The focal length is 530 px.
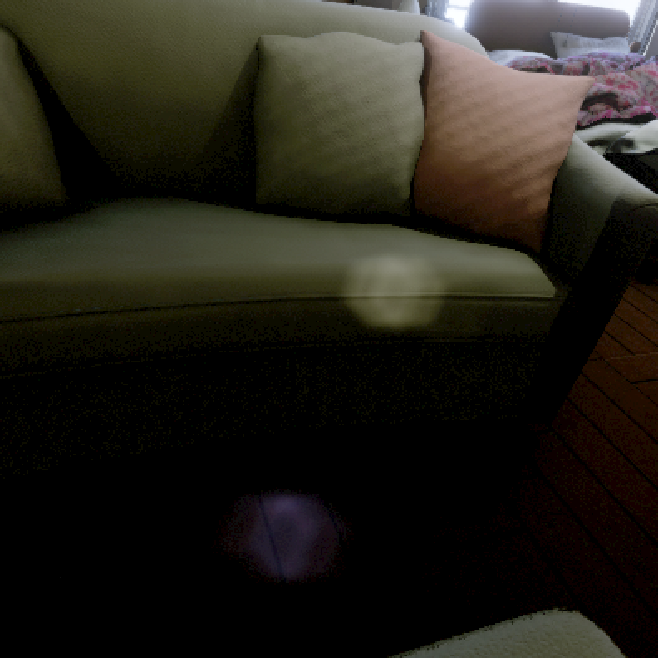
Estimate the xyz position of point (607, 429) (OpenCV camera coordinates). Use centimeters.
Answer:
(82, 30, 151)

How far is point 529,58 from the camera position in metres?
3.19

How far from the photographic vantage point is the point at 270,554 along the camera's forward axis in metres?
1.06

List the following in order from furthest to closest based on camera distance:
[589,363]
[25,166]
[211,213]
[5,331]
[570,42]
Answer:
1. [570,42]
2. [589,363]
3. [211,213]
4. [25,166]
5. [5,331]

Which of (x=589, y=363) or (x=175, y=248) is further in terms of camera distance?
(x=589, y=363)

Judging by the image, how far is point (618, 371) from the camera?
178 centimetres

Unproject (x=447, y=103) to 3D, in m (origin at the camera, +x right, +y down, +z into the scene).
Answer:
(0.29, -0.52, 1.34)

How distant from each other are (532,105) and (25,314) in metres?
1.16

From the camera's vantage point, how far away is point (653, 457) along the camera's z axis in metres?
1.42

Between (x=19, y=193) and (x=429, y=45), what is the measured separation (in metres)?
0.99

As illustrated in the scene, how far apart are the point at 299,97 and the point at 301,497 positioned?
2.98 ft

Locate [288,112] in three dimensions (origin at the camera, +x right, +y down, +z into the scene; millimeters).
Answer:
(-89, -482, 1288)

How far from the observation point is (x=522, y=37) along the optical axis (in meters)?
4.08

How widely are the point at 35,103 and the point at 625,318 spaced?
2062 millimetres

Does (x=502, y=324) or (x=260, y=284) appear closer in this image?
(x=260, y=284)

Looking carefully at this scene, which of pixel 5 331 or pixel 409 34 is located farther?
pixel 409 34

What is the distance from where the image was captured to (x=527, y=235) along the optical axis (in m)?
1.30

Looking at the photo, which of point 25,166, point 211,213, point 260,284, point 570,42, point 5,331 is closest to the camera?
point 5,331

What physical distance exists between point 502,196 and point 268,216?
553 millimetres

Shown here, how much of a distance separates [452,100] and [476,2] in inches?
122

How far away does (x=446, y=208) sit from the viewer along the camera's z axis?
52.7 inches

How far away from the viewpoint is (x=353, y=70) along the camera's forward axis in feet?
4.20

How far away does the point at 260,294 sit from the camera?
103 cm
